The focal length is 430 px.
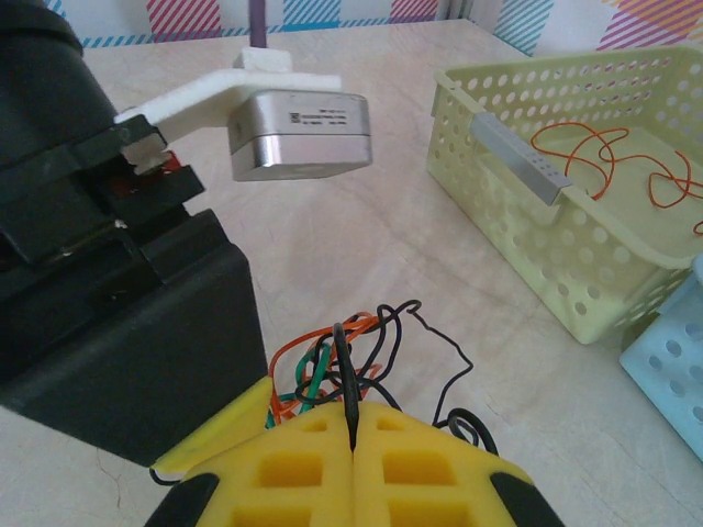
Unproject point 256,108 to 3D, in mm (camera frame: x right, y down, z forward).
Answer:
(-27, -47, 128)

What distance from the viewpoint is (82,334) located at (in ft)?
0.32

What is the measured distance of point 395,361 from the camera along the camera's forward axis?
239mm

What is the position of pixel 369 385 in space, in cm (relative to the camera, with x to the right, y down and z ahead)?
(1.2, 6.2, 22.1)

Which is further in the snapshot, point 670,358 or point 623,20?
point 623,20

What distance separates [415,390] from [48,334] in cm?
17.6

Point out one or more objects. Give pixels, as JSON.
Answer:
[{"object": "black strand", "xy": [344, 362]}]

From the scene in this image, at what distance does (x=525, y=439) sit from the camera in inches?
8.50

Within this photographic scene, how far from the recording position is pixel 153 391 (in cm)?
10.0

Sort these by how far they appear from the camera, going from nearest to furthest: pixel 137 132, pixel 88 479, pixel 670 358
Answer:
1. pixel 137 132
2. pixel 88 479
3. pixel 670 358

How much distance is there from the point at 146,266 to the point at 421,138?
34.3 centimetres

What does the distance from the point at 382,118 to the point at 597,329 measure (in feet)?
0.90

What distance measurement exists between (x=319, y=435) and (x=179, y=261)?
0.06m

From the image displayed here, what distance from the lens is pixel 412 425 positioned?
0.08 m

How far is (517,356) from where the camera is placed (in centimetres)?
24.9

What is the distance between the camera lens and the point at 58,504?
17.8cm

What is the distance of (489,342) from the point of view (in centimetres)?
25.4

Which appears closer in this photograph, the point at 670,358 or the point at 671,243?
the point at 670,358
